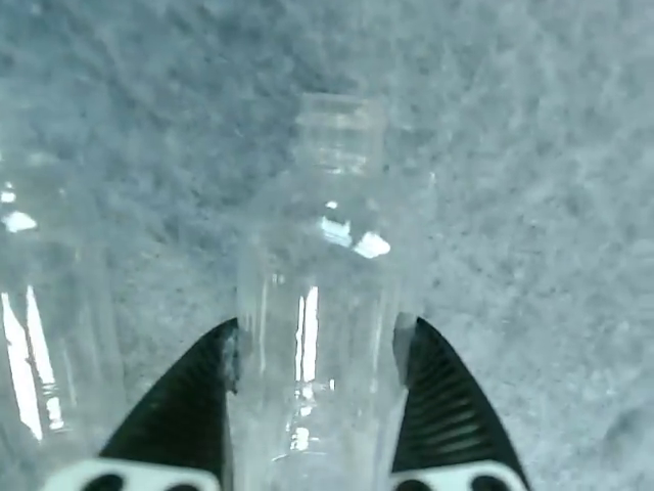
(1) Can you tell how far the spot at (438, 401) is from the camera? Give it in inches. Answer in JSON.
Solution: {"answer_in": 3.7}
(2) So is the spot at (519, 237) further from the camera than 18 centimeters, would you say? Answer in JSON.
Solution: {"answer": false}
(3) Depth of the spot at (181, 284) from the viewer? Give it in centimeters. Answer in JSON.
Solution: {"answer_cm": 13.8}
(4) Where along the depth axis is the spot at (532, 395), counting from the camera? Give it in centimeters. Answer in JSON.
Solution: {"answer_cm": 16.0}
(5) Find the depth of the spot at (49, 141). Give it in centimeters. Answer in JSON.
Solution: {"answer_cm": 12.1}
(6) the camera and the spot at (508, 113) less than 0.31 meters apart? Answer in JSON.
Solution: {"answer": true}
